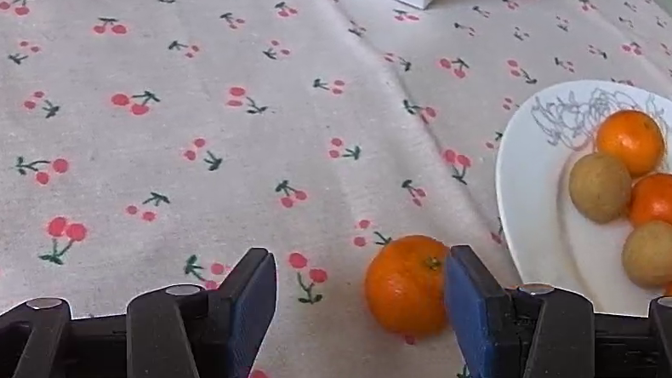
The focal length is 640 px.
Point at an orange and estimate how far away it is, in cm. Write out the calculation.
Pixel: (407, 285)
Edge pixels: (404, 236), (404, 336)
Span in pixels = 336 - 236 = 100 px
Physical span ~ 3.0 cm
Depth = focal length * physical span / span in pixels = 640 * 3.0 / 100 = 19.2 cm
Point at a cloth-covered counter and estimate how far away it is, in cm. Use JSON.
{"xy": [24, 74], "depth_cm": 21.1}
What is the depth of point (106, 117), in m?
0.212
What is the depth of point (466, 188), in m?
0.243
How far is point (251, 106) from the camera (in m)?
0.239
